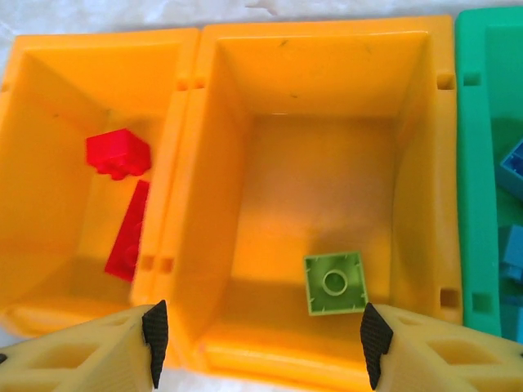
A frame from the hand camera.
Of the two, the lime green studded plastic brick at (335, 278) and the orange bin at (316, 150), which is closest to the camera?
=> The lime green studded plastic brick
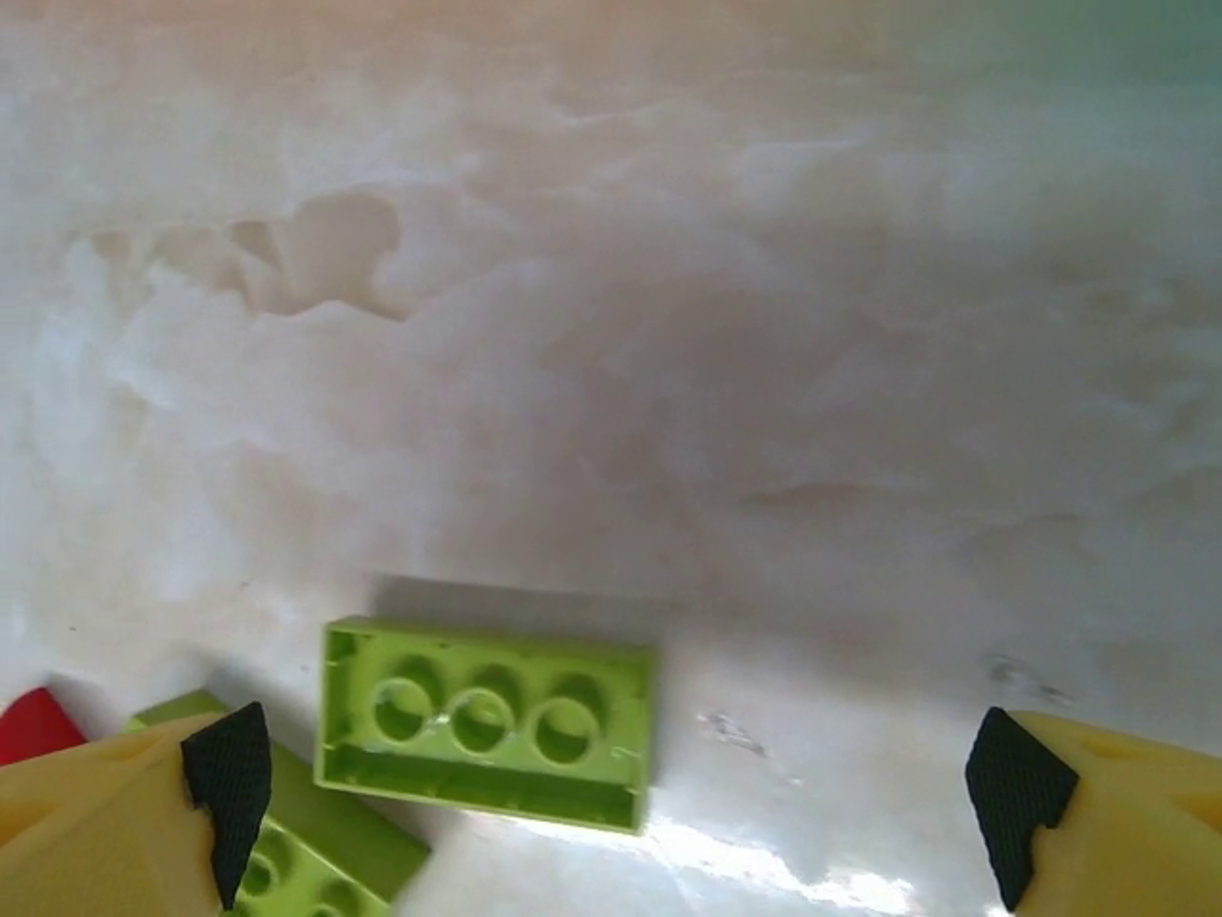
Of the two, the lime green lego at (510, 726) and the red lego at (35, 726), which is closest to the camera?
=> The lime green lego
